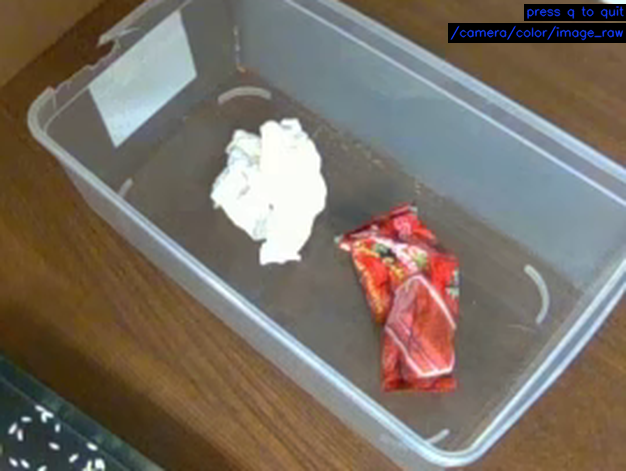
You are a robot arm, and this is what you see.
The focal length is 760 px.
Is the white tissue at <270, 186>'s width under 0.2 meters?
yes

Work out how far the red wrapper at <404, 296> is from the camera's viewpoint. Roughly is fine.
0.44 meters

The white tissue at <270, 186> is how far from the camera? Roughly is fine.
0.48 meters

